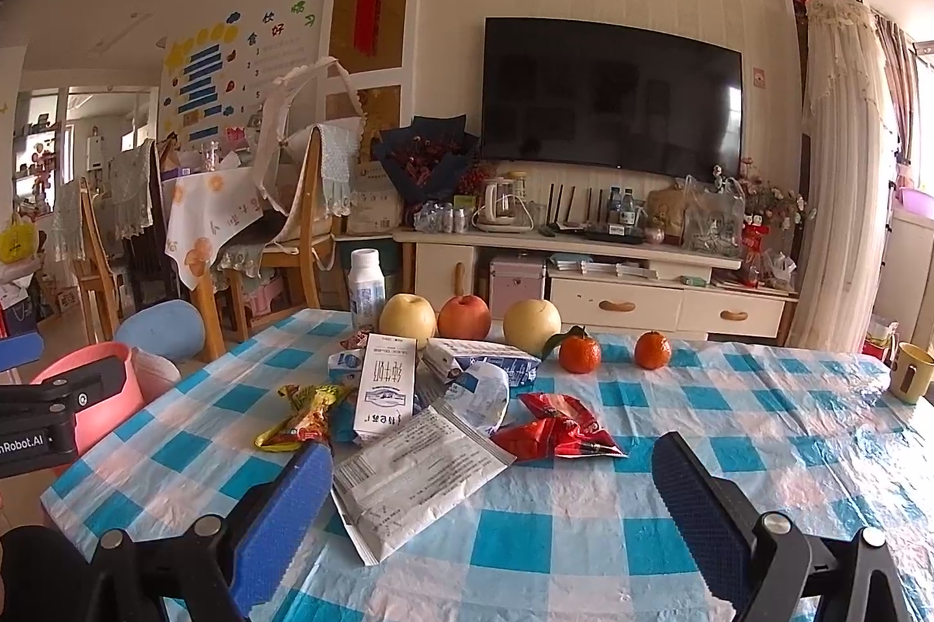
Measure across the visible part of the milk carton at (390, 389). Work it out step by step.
Real size ≈ 5.4 cm
Endpoints: (359, 385), (414, 393)
Size in the image = √((414 - 359)² + (393 - 385)²) = 56 px
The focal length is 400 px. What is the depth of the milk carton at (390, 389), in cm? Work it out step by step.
Depth = focal length × real size / size in the image = 400 × 5.4 / 56 = 38.6 cm
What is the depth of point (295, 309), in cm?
192.4
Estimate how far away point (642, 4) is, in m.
1.310
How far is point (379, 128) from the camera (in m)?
1.684
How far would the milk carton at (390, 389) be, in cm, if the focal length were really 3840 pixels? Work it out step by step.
Depth = focal length × real size / size in the image = 3840 × 5.4 / 56 = 370.3 cm
